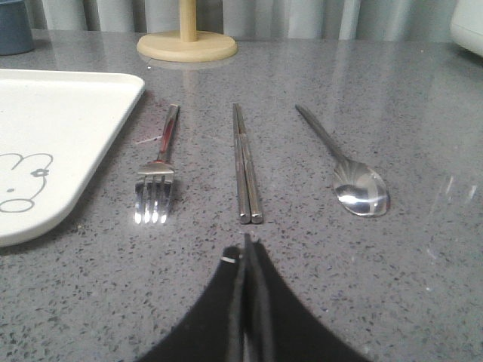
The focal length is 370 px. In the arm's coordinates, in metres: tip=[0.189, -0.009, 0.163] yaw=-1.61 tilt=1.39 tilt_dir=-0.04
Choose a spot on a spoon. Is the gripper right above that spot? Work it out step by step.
Spoon: pixel (351, 173)
Where the gripper would land: below the picture
Offset right in the picture: about 0.078 m
Offset up in the picture: about 0.153 m
Picture right, in the arm's axes = (cos(yaw), sin(yaw)) = (cos(-1.61), sin(-1.61)) = (-0.039, -0.999)
Picture up, in the arm's axes = (-sin(yaw), cos(yaw)) = (0.999, -0.039)
Move = offset right * picture right + offset up * picture up = 0.078 * (-0.039, -0.999) + 0.153 * (0.999, -0.039) = (0.150, -0.084) m
Target = tip + move = (0.189, -0.009) + (0.150, -0.084) = (0.339, -0.093) m
Length of the move = sqrt(0.150^2 + (-0.084)^2) = 0.172 m
Lined up (within 0.02 m)? 0.172 >= 0.02, so no
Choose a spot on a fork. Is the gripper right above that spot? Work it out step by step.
Fork: pixel (157, 176)
Where the gripper would land: below the picture
Offset right in the picture: about -0.058 m
Offset up in the picture: about 0.125 m
Picture right, in the arm's axes = (cos(yaw), sin(yaw)) = (cos(-1.61), sin(-1.61)) = (-0.039, -0.999)
Picture up, in the arm's axes = (-sin(yaw), cos(yaw)) = (0.999, -0.039)
Move = offset right * picture right + offset up * picture up = -0.058 * (-0.039, -0.999) + 0.125 * (0.999, -0.039) = (0.127, 0.053) m
Target = tip + move = (0.189, -0.009) + (0.127, 0.053) = (0.316, 0.044) m
Length of the move = sqrt(0.127^2 + 0.053^2) = 0.138 m
Lined up (within 0.02 m)? 0.138 >= 0.02, so no
